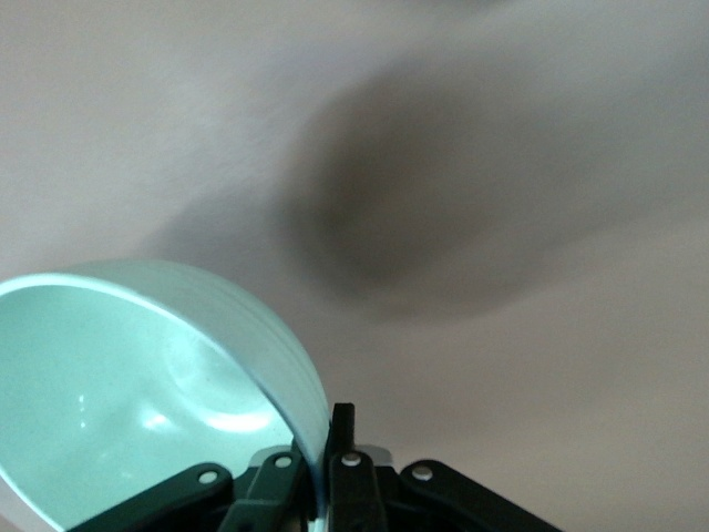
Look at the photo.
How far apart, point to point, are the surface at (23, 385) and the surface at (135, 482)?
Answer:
~62 millimeters
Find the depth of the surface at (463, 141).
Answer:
~204 millimeters
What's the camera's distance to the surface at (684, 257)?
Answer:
~206 millimeters
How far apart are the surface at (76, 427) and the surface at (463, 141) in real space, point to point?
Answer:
~206 millimeters
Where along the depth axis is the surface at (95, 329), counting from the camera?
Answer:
~159 millimeters
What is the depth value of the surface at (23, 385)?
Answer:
~149 millimeters
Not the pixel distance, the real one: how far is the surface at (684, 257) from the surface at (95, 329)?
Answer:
~262 millimeters
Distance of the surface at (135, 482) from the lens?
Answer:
~178 millimeters
